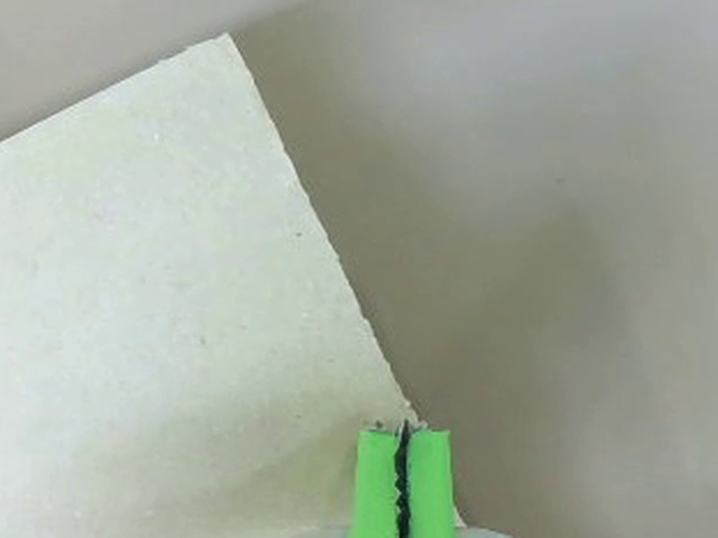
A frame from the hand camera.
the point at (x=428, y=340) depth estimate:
22.8 cm
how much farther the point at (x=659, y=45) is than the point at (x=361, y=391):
4.2 cm
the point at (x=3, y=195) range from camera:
14.6 cm
